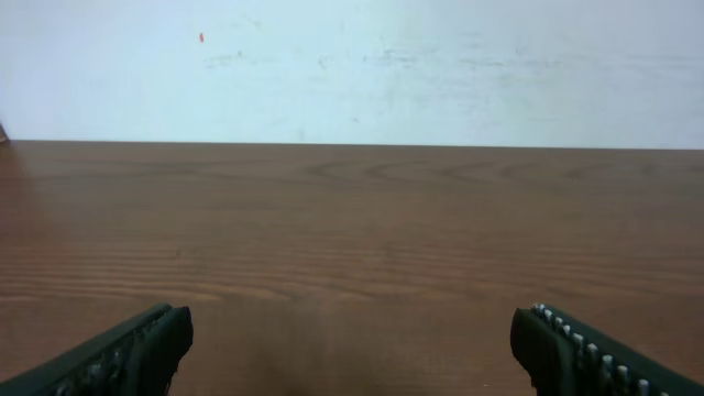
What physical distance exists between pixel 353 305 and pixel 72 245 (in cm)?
30.3

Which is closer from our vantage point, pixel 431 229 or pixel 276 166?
pixel 431 229

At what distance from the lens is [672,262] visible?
0.378m

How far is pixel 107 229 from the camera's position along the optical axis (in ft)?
1.297

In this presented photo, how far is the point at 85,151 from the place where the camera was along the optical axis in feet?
1.855

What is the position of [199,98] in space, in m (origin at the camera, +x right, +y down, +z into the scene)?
(-0.248, -0.160, 0.570)

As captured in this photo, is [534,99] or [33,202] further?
[534,99]

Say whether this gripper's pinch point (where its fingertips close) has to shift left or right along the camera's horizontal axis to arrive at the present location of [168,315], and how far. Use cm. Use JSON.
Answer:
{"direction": "left", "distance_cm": 4.3}

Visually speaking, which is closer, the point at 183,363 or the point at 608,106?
the point at 183,363

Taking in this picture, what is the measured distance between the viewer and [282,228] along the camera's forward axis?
1.337 feet

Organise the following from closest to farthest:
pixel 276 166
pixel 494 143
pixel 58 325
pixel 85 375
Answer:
1. pixel 85 375
2. pixel 58 325
3. pixel 276 166
4. pixel 494 143

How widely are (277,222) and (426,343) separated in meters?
0.216

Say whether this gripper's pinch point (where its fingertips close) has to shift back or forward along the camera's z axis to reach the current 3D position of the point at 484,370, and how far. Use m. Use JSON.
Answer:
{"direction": "forward", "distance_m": 0.170}

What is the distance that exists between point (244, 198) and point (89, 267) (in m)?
0.177

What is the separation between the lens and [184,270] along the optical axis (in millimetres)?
345

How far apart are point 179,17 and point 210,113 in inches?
5.66

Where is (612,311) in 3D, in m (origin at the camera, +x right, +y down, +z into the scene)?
(0.230, 0.101, 0.316)

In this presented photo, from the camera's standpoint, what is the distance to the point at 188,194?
1.524ft

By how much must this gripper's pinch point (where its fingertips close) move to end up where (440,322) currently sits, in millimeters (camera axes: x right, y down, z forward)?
(74, 72, 206)

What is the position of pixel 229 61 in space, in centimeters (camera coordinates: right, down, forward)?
(-19.1, -21.0, 54.3)

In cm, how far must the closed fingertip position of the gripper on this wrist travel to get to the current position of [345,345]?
20.1

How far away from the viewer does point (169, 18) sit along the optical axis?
0.512m

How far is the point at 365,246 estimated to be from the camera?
383mm

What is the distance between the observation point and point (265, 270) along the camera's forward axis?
0.349 metres

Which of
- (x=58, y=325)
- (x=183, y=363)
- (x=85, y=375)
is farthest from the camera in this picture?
(x=58, y=325)

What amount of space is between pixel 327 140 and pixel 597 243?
1.361ft

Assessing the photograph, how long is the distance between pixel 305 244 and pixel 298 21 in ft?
1.110
